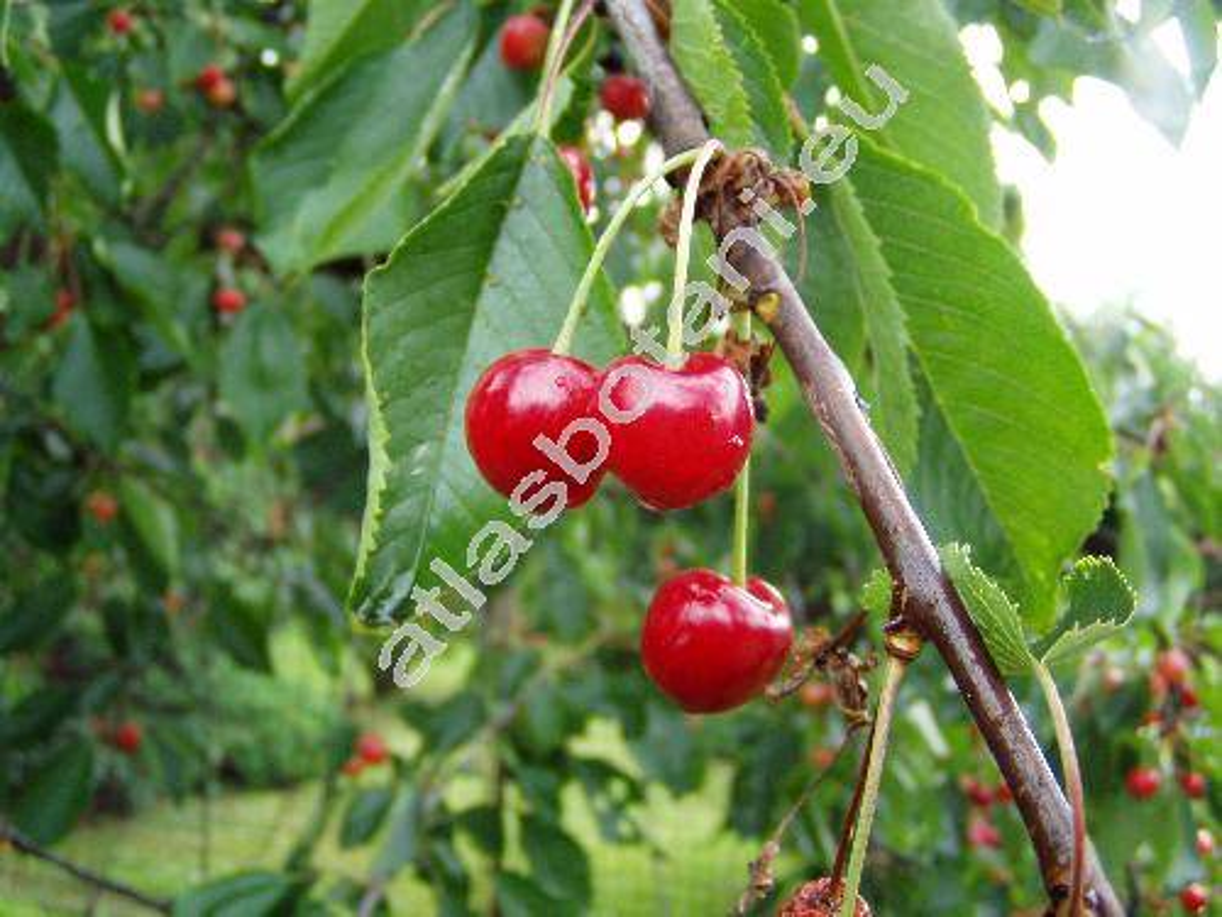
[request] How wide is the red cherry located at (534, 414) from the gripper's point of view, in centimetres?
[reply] 2cm.
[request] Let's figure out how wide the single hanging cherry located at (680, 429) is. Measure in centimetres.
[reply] 2cm.
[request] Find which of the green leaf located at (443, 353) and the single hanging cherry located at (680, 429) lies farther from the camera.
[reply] The green leaf.
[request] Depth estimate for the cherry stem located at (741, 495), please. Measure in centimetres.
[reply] 27cm.
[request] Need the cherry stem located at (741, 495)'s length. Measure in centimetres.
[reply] 4cm.
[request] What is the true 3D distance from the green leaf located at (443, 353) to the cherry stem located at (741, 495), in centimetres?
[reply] 4cm.
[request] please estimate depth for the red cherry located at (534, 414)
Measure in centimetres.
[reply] 24cm.
